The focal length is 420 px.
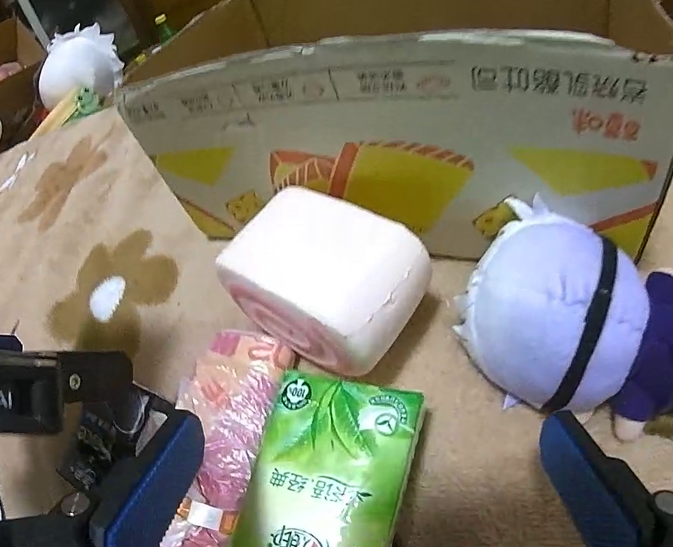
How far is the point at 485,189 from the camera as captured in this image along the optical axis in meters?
0.153

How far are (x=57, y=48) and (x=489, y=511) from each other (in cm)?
119.1

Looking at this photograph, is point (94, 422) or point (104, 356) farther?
point (94, 422)

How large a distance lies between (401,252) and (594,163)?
78 millimetres

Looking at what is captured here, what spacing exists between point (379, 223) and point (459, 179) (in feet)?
0.117

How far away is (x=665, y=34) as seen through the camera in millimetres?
101

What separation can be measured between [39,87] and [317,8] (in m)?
1.023

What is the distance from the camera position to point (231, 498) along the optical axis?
0.465ft

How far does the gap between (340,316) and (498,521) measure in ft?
0.310

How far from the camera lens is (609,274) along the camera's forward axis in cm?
11.6

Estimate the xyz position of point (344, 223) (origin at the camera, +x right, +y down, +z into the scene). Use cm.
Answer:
(0.3, -2.0, 16.4)

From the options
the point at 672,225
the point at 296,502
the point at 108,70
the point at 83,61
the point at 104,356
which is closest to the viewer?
the point at 296,502

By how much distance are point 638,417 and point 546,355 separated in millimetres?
50

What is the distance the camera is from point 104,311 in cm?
24.7

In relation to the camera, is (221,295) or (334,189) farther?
(221,295)

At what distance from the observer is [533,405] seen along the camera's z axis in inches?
5.46

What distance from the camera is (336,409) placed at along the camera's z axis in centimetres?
14.0

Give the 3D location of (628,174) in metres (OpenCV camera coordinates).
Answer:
(0.102, -0.037, 0.121)

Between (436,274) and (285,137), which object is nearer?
(285,137)

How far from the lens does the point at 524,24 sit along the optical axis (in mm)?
205

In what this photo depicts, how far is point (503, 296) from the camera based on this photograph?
13.3 cm

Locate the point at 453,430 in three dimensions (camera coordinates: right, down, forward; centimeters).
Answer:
(4.4, 6.0, 15.0)

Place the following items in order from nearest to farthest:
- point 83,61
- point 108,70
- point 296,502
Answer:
point 296,502
point 83,61
point 108,70
